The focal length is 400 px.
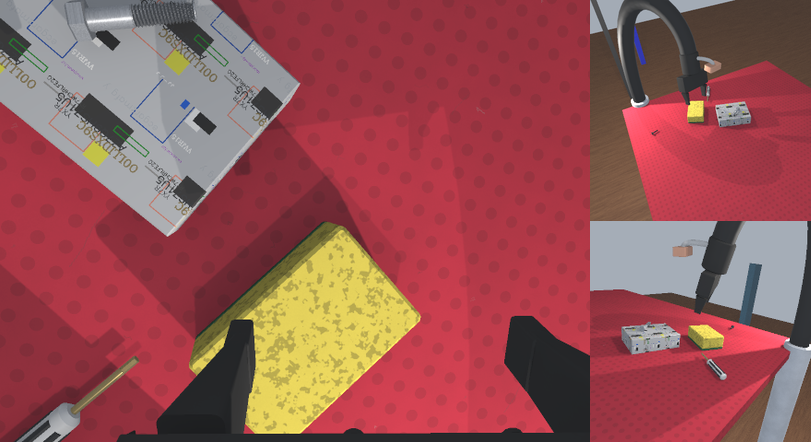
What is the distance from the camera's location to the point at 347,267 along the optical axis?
0.217 metres

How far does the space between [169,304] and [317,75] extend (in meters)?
0.167

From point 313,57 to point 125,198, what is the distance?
0.139 metres

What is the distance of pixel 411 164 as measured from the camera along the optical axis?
0.261 meters

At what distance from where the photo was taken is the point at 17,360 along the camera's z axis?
23.3cm

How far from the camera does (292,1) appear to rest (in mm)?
243

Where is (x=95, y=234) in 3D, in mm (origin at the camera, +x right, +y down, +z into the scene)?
(-116, 8, 235)

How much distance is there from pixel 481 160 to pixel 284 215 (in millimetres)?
135

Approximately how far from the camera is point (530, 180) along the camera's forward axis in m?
0.275

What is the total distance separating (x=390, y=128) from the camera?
0.845ft

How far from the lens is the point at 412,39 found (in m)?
0.256

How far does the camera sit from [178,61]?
197mm

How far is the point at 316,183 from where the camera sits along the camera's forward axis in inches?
9.95

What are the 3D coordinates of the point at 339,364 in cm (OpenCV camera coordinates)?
(2.4, 7.8, 22.0)

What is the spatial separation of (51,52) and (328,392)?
0.219 m

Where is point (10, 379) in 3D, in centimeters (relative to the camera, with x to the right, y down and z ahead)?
(-16.6, 9.2, 23.3)
